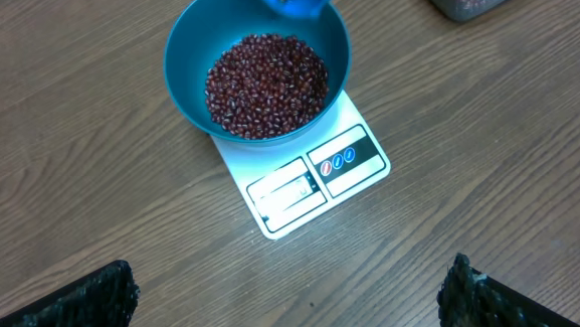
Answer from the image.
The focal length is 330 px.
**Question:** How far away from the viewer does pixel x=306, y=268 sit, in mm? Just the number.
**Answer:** 335

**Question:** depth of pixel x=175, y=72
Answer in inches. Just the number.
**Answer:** 11.9

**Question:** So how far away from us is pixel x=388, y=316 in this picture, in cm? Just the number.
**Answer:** 31.8

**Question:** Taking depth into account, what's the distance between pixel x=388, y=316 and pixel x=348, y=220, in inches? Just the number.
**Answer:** 3.9

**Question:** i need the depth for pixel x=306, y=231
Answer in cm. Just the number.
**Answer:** 34.5

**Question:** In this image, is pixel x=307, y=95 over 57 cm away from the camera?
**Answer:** No.

